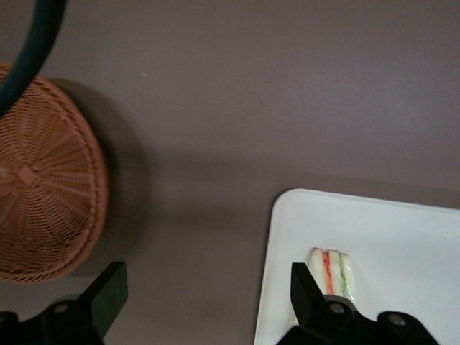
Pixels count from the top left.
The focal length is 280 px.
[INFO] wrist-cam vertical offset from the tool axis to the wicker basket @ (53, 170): Up by 0.9 in.
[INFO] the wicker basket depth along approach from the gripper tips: 9.1 in.
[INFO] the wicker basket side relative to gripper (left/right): Left.
